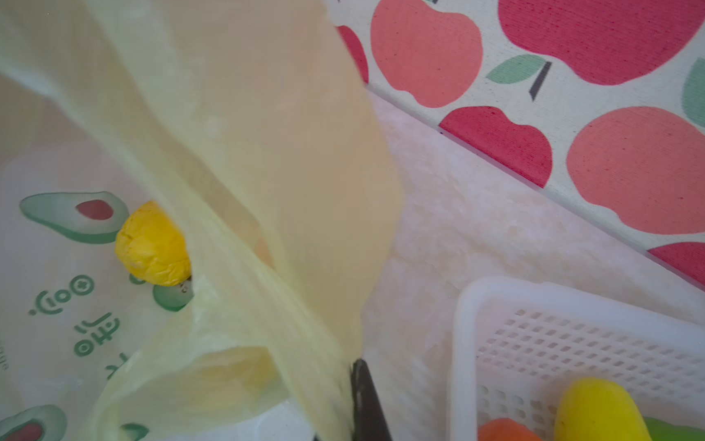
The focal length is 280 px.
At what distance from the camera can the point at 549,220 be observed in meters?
0.367

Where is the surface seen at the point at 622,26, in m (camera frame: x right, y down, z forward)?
(0.283, -0.190, 0.288)

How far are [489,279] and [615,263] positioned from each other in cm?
27.8

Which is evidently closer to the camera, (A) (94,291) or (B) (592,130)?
(A) (94,291)

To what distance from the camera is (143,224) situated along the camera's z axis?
0.226 metres

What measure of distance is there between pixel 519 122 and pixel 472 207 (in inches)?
5.71

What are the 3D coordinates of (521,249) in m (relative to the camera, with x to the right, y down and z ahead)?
(0.207, 0.033, 0.338)

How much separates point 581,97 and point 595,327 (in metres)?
0.279

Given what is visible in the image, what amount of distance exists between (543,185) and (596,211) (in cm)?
7.6

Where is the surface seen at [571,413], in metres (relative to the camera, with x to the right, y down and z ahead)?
(0.167, 0.138, 0.212)

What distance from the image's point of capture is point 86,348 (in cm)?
22.2

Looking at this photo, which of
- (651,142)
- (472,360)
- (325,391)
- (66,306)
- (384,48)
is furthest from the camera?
(384,48)

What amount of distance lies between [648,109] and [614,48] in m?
0.076

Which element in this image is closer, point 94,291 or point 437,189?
point 94,291

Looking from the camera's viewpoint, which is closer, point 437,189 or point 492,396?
point 492,396

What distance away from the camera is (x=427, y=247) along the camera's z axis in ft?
1.052

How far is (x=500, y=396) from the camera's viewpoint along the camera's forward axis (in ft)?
0.805

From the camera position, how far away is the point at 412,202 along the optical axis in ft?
1.161

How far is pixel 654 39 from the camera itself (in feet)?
0.918

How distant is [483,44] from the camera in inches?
14.53

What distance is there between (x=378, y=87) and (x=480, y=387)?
0.452 meters

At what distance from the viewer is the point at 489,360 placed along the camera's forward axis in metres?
0.243

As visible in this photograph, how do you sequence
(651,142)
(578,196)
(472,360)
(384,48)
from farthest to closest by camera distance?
(384,48) → (578,196) → (651,142) → (472,360)
